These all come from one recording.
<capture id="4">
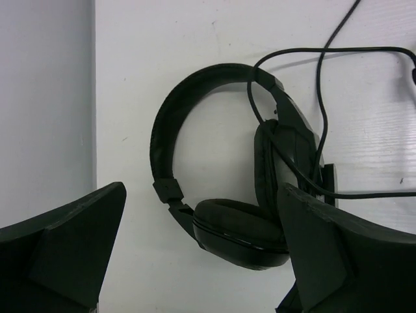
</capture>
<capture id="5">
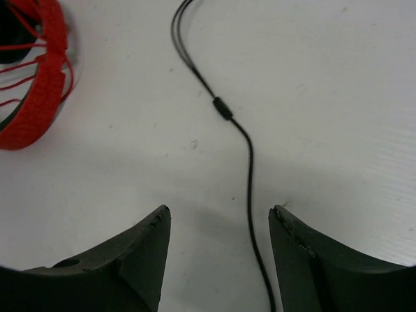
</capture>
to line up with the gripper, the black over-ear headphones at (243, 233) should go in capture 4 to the left.
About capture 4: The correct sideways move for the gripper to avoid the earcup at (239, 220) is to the left.
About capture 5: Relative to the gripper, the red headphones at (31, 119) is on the left.
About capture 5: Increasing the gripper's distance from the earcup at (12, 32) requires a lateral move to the right.
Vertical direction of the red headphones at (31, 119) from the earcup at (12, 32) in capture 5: down
